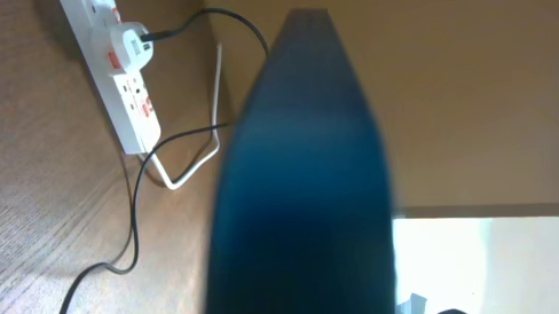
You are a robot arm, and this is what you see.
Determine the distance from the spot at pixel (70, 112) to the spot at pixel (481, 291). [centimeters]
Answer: 359.6 cm.
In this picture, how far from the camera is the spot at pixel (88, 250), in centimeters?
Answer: 40.2 cm.
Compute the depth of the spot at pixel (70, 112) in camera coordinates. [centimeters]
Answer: 39.6 cm.
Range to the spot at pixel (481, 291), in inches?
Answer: 122.6 in.
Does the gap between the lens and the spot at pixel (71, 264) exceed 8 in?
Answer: Yes.
